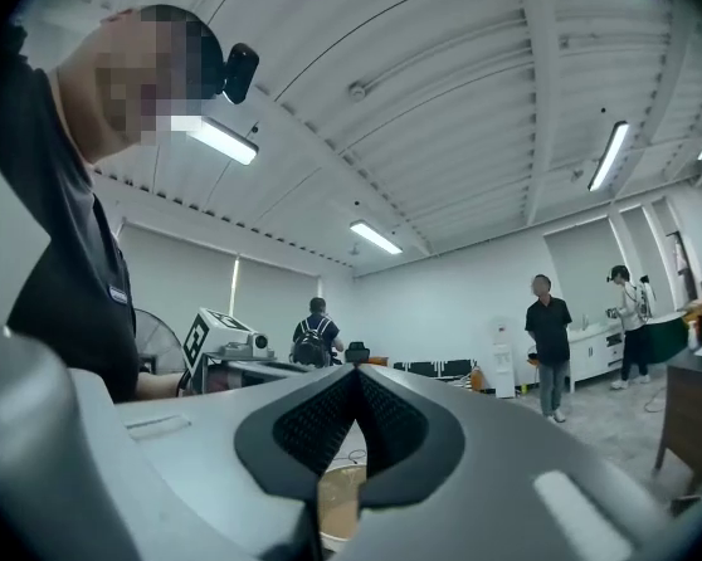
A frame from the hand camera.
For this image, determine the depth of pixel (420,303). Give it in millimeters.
3562
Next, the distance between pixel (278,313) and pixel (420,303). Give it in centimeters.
264.0
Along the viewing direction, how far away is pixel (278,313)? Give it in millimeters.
3171
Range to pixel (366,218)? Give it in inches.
102.2
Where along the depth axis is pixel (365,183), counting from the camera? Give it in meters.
1.861
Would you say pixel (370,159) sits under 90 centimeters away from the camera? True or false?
False.
